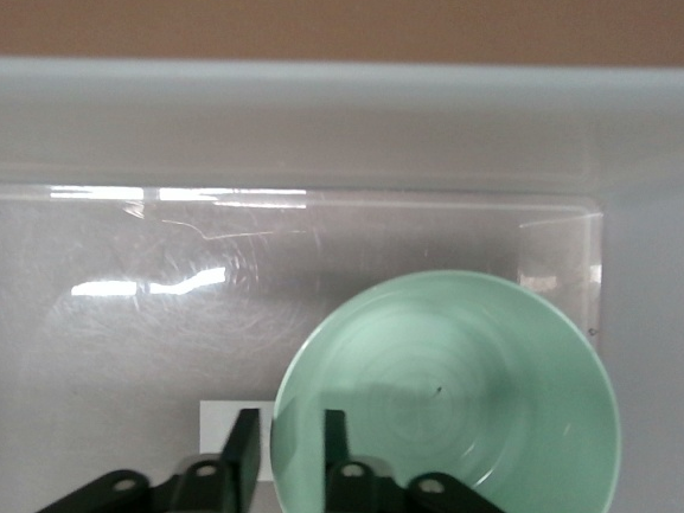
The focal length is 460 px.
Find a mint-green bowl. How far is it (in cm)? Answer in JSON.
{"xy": [459, 376], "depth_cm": 20.0}
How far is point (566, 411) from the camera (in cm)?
17.6
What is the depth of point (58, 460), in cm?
20.0
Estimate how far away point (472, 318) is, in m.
0.197
